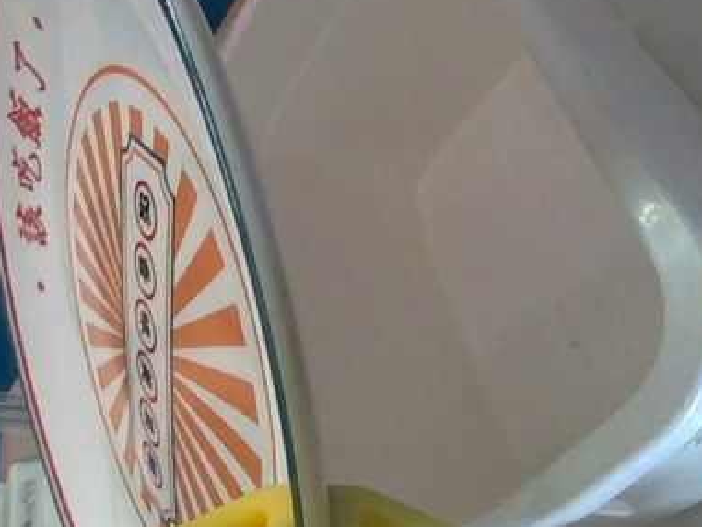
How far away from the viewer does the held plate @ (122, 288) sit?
6.0 inches

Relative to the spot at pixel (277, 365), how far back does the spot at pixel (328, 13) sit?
15.3 inches

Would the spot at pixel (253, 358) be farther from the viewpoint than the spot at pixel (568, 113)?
no

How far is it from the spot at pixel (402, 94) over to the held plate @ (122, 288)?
15.6 inches

